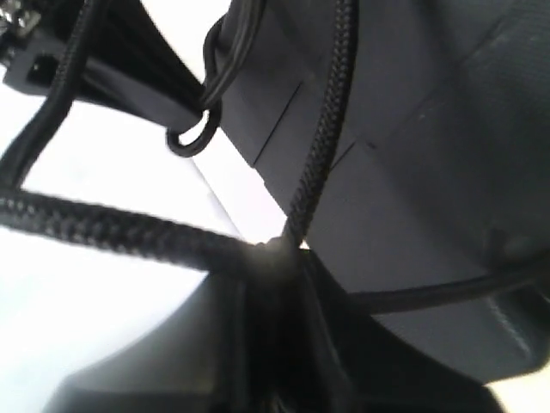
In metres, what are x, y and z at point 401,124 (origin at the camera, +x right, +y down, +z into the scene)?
(0.049, -0.024, 0.163)

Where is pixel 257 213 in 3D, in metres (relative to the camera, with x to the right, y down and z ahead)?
(-0.014, 0.024, 0.383)

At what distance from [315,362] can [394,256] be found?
0.13m

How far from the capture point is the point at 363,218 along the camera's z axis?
0.20m

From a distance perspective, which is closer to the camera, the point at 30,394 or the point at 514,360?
the point at 514,360

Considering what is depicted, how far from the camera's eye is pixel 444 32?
0.14 m

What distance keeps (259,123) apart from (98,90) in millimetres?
82

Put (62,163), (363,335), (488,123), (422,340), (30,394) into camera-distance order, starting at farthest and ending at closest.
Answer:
(62,163) → (30,394) → (422,340) → (488,123) → (363,335)

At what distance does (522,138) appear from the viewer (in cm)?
13.3

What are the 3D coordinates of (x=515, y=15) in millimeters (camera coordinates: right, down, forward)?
(69, -49, 121)

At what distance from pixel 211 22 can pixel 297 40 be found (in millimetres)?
160

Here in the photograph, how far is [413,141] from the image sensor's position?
16.2cm

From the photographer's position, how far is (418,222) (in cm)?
17.5

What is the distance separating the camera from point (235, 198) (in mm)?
401

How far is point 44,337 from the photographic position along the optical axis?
0.30 m

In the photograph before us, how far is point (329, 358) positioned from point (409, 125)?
0.380 ft

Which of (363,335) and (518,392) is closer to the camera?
(363,335)

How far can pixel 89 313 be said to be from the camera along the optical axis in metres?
0.32

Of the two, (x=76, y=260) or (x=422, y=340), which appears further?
(x=76, y=260)

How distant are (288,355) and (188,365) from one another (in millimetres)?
39

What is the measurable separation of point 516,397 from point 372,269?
0.423 feet

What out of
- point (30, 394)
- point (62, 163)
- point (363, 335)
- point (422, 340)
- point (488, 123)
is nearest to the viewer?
point (363, 335)

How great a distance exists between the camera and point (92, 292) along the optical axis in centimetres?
33.0
